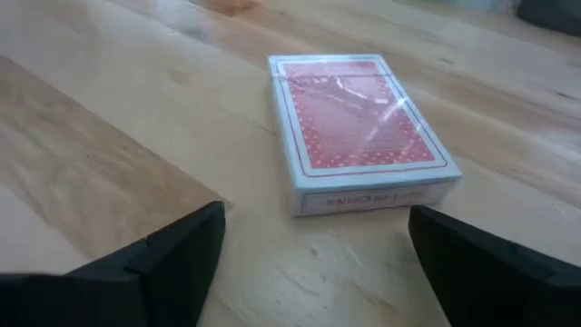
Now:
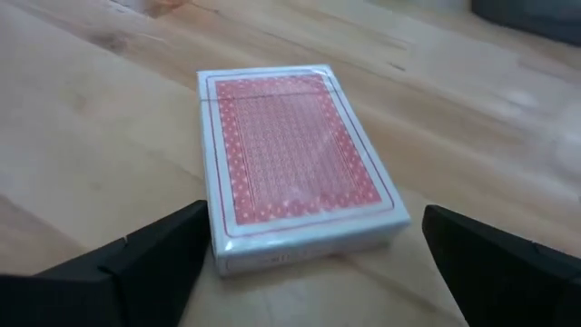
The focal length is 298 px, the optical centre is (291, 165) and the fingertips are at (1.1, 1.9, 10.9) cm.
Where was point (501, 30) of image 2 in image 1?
[545, 32]
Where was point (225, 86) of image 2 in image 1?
[292, 68]
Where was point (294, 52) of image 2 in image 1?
[349, 44]
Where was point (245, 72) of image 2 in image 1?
[308, 58]
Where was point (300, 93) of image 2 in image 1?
[357, 75]
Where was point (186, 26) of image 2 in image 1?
[257, 23]
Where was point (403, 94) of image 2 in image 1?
[450, 82]
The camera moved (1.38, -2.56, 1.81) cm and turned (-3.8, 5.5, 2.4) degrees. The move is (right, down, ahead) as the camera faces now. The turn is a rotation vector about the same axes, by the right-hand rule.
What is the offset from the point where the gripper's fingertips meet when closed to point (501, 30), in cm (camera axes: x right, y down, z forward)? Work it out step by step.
Same point in image 1: (545, 32)
Lens distortion: small
Without the rotation = (545, 32) rotated by (3.8, -5.5, -2.4) degrees = (500, 9)
Parallax in y = 9 - 30 = -21 px
Pixels from centre = 9 - 165 = -156 px
Depth = (focal length * move down - pixels from centre * move ahead) / parallax = (298 * (-2.56) - (-156) * 1.81) / (-21) = (-762.88 - (-282.36)) / (-21) = -480.52 / (-21) = 22.9 cm
Right of the camera ≈ 16.4 cm
Down from the camera ≈ -10.6 cm
Offset = (right, down, depth) - fingertips = (16.4, -10.6, 22.9) - (1.1, 1.9, 10.9) = (15.3, -12.5, 12.0) cm
If I closed now, would that point be between the fingertips? no
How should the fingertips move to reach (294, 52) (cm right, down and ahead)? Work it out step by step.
Same point in image 1: (349, 44)
Lens distortion: small
Without the rotation = (349, 44) rotated by (3.8, -5.5, -2.4) degrees = (315, 20)
Parallax in y = 20 - 52 = -32 px
Pixels from centre = 20 - 165 = -145 px
Depth = (focal length * move down - pixels from centre * move ahead) / parallax = (298 * (-2.56) - (-145) * 1.81) / (-32) = (-762.88 - (-262.45)) / (-32) = -500.43 / (-32) = 15.6 cm
Right of the camera = (x - centre x) * depth / focal length = (294 - 291) * 15.6 / 298 = 0.2 cm
Down from the camera = (y - centre y) * depth / focal length = (52 - 165) * 15.6 / 298 = -5.9 cm
Offset = (right, down, depth) - fingertips = (0.2, -5.9, 15.6) - (1.1, 1.9, 10.9) = (-0.9, -7.8, 4.7) cm
If I closed now, would that point be between the fingertips? no
